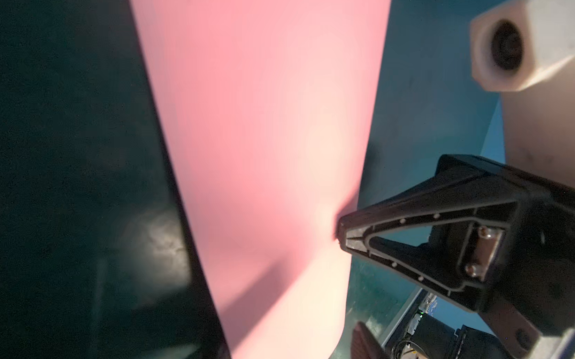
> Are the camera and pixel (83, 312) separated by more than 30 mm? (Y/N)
Y
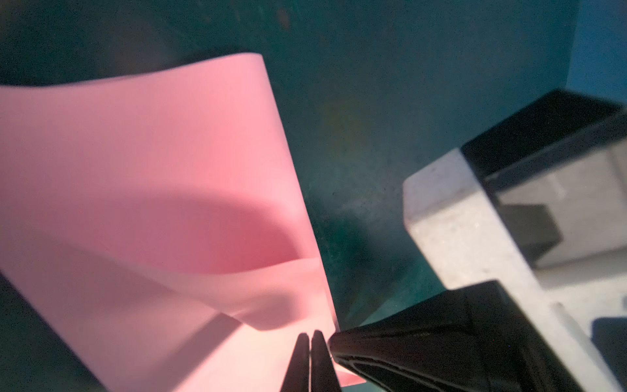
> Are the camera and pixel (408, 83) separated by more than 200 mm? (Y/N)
N
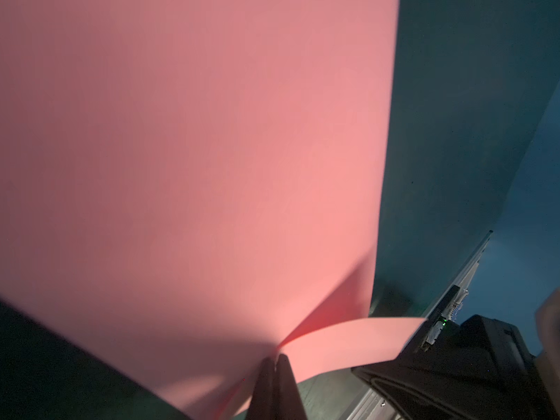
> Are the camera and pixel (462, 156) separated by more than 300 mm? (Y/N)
N
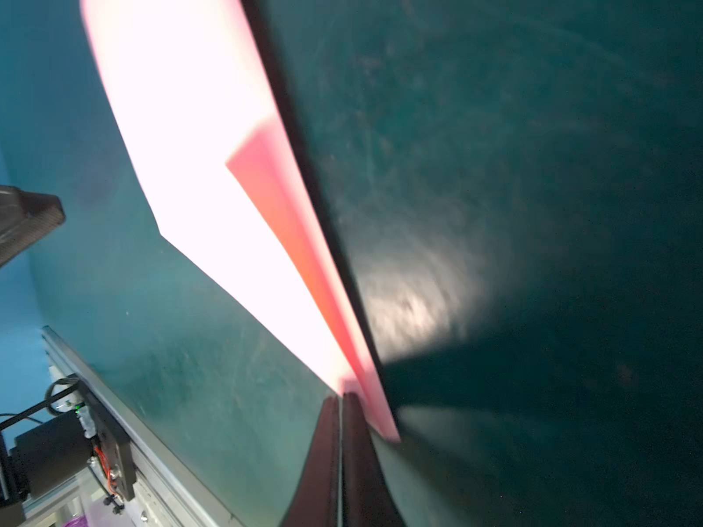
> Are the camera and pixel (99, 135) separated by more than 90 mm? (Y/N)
Y
